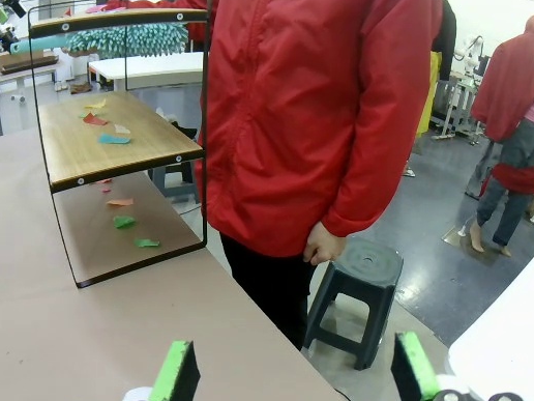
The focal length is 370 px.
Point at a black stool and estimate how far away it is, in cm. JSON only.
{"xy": [357, 290], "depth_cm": 126.5}
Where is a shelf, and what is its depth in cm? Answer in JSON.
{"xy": [78, 156], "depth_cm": 43.1}
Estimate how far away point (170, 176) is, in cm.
246.0
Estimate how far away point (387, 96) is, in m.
0.54
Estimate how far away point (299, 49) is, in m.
0.54
